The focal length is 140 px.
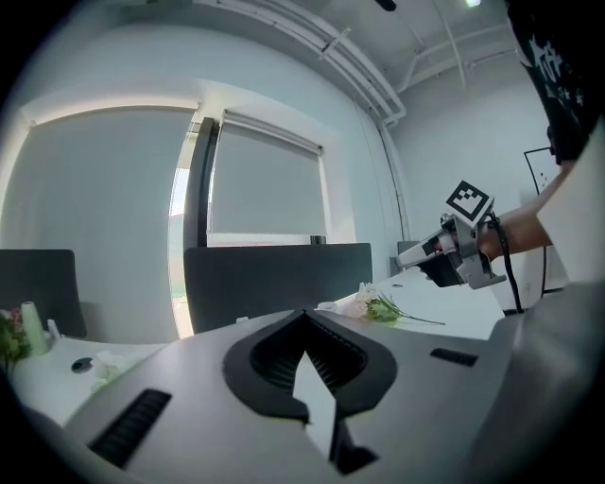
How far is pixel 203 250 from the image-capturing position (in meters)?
0.31

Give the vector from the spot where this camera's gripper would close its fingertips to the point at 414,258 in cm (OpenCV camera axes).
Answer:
(17.8, -2.5, 9.0)

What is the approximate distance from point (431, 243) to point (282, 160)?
0.83m

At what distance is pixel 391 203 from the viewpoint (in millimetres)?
1285

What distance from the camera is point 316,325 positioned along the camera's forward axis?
86 mm

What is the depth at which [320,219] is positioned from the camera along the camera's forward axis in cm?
90.2

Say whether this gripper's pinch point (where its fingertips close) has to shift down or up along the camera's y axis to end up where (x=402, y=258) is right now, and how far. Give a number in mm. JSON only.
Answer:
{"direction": "up", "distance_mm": 24}

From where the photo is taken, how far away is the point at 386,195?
121.1 cm

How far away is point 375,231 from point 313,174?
59.7 cm

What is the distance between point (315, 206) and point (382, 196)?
710 millimetres

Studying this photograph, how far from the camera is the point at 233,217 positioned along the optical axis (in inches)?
23.26

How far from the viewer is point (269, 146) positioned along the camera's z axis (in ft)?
2.39

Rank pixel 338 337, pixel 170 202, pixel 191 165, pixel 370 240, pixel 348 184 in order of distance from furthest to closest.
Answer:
pixel 370 240
pixel 348 184
pixel 191 165
pixel 170 202
pixel 338 337

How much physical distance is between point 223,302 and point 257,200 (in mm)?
493

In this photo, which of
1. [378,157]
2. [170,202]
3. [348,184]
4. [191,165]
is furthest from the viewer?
[378,157]

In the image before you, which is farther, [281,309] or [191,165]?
[191,165]

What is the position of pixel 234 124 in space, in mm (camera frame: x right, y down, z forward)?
(-361, -634, 599)

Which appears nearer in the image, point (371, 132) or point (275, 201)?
point (275, 201)

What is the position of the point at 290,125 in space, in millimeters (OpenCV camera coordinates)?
(-69, -713, 730)

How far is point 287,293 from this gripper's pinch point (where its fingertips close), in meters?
0.34

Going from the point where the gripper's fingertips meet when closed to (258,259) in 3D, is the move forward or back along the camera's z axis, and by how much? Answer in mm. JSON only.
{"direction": "forward", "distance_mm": 275}

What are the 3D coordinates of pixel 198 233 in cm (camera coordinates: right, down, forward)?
(-45.5, -3.8, 54.6)

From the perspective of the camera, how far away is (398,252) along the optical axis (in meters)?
0.94

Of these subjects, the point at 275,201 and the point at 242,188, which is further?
the point at 275,201

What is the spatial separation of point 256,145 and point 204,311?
2.641 feet

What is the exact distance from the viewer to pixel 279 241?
0.74 m

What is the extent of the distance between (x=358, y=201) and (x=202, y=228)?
87.9cm
